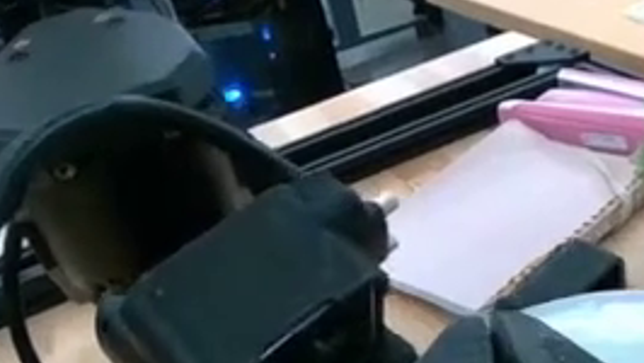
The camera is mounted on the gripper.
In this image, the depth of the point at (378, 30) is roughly 10.8 feet.
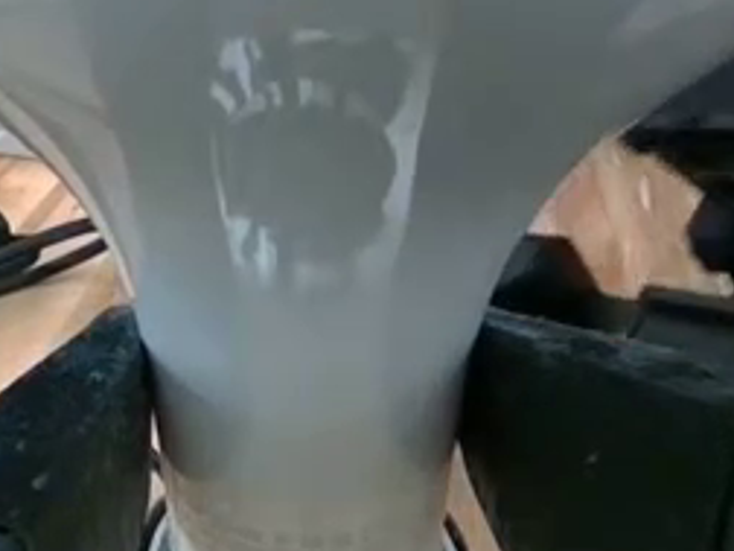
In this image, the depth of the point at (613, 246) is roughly 1.1 feet.
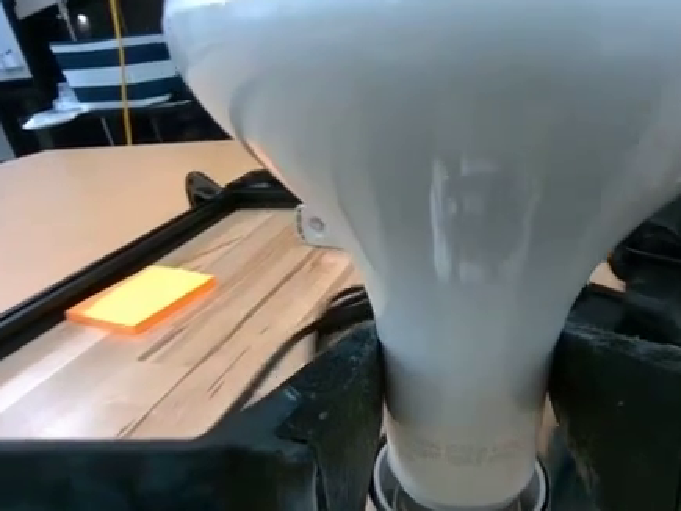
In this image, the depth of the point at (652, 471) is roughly 0.2 feet.
